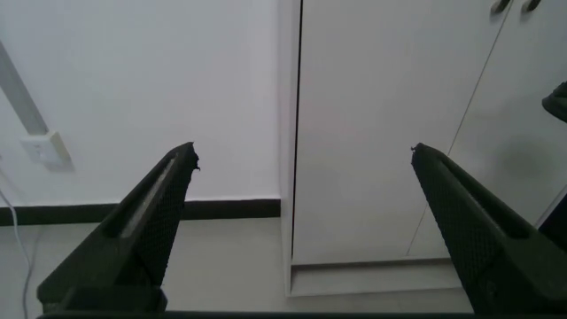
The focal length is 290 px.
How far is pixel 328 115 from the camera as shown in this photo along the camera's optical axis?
38.2cm

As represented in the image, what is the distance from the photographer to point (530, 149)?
43.3cm

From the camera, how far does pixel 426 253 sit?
1.965ft

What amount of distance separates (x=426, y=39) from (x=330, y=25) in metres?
0.119

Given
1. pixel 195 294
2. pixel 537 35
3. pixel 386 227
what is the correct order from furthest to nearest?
pixel 195 294 > pixel 386 227 > pixel 537 35

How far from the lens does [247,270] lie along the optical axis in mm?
690

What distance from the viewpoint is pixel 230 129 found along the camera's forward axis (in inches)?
26.00

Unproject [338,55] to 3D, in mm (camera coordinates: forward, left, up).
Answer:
(338, -67, 129)

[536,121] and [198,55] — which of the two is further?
[198,55]

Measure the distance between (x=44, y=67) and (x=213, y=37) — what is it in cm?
34.4

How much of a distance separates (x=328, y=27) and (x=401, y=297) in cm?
61.7

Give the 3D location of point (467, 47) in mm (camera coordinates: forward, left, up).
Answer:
(344, -225, 143)

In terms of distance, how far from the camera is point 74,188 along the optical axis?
2.351 ft

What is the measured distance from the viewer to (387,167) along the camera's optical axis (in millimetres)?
443

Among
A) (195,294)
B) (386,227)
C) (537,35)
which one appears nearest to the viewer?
(537,35)

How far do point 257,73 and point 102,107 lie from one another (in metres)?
0.343

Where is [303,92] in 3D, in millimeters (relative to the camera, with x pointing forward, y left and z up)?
(361, -27, 91)

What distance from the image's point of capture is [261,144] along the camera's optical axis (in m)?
0.685

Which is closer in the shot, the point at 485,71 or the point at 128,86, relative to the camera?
the point at 485,71

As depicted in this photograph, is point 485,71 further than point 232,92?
No

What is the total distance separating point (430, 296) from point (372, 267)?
145 mm

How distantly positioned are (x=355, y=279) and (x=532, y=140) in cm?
44.3

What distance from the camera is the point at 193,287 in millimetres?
659
